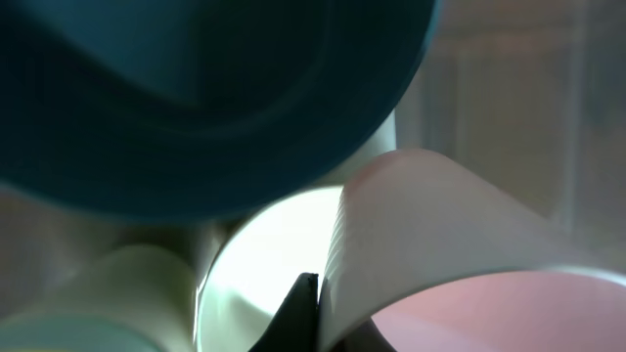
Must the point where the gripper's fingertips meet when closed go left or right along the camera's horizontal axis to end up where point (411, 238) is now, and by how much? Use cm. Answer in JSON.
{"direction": "right", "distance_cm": 2.4}

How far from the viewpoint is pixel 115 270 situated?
14.8 cm

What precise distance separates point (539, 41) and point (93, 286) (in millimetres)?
299

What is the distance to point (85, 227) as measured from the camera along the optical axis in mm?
179

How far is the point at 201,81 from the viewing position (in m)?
0.165

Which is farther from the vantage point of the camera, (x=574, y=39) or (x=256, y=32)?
(x=574, y=39)

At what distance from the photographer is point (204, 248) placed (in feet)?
0.637

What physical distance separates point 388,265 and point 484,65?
20.0cm

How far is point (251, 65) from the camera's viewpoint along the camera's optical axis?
6.58 inches

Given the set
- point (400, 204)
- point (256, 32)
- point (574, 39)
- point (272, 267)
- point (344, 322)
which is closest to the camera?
point (344, 322)

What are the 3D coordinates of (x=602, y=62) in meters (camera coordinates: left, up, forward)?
(-0.214, 0.085, 0.235)

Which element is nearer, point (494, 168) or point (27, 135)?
point (27, 135)

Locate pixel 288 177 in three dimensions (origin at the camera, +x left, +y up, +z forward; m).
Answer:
(0.009, 0.000, 0.109)

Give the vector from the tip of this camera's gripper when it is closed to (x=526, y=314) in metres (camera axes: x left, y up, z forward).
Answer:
(-0.073, -0.014, 0.012)

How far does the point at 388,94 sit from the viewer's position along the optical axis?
0.355ft

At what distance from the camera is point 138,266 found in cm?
15.9

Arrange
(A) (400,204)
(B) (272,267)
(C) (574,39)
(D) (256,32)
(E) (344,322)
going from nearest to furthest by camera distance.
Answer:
(E) (344,322) → (A) (400,204) → (D) (256,32) → (B) (272,267) → (C) (574,39)

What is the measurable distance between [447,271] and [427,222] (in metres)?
0.021

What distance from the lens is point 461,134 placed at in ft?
0.723

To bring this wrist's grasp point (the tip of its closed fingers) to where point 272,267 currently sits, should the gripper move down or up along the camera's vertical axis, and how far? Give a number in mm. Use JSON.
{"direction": "down", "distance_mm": 23}

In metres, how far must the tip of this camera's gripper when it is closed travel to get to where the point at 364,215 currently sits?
0.027

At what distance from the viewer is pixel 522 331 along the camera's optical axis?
10.7 centimetres

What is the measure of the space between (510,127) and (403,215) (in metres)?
0.188

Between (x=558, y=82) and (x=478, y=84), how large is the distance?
0.222 ft

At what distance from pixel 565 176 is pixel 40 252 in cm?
35.9

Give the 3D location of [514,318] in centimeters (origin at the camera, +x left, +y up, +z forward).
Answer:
(-7.0, -5.0, 11.0)

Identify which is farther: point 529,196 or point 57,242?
point 529,196
